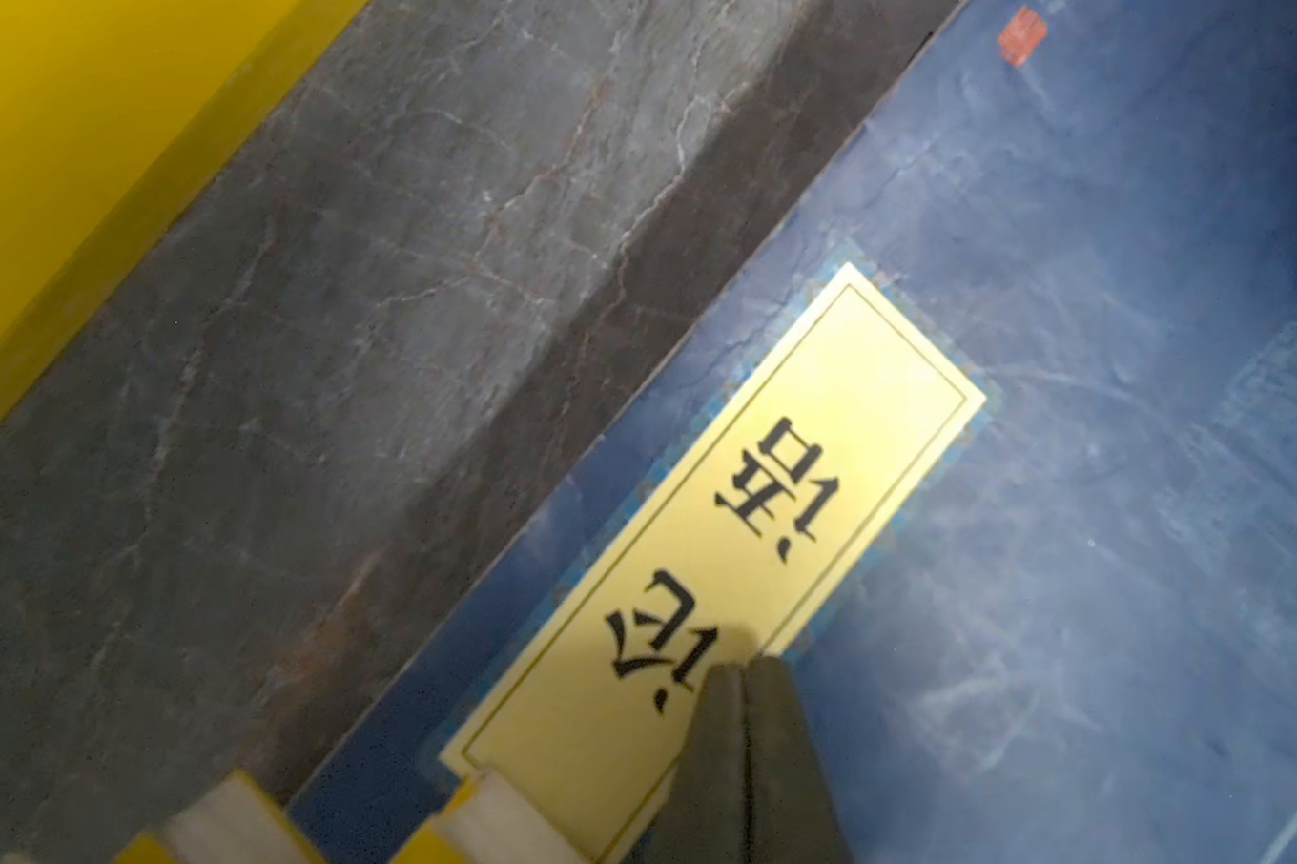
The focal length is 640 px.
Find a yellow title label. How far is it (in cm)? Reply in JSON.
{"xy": [771, 504], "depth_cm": 9.6}
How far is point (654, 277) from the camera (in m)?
0.136
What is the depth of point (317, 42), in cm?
13.8
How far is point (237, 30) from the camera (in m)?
0.130
